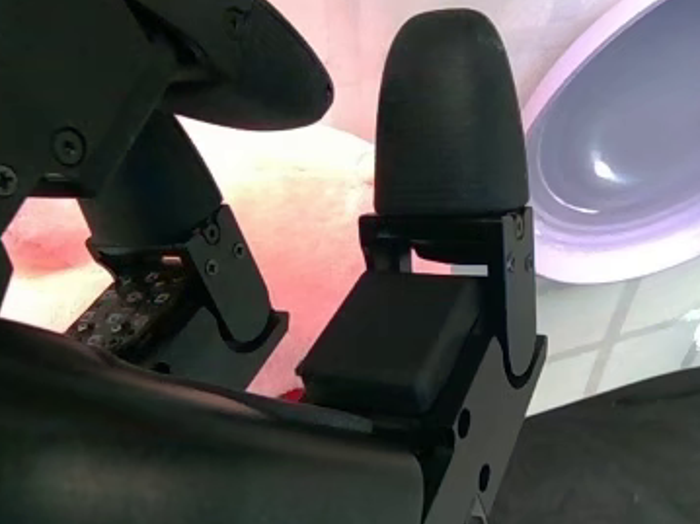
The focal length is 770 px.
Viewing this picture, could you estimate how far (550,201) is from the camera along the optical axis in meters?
0.36

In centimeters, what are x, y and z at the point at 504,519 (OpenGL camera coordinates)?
(17.9, -30.0, -87.3)

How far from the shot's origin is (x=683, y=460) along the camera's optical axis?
3.069 feet

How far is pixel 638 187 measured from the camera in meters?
0.38

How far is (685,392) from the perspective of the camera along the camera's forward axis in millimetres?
989

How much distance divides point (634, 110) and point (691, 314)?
9.60 inches

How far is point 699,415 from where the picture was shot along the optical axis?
0.98m

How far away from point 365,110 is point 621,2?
10.3 centimetres

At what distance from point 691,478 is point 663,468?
0.04 m

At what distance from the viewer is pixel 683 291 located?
489 millimetres

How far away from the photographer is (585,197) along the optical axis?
372 mm

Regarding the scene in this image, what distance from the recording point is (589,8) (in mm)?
288

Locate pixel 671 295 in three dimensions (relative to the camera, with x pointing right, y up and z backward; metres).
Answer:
(0.213, -0.022, -0.489)

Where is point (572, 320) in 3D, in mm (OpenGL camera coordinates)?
(141, -37, -475)

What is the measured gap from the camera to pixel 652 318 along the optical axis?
0.51m

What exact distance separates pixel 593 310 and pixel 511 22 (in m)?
0.24
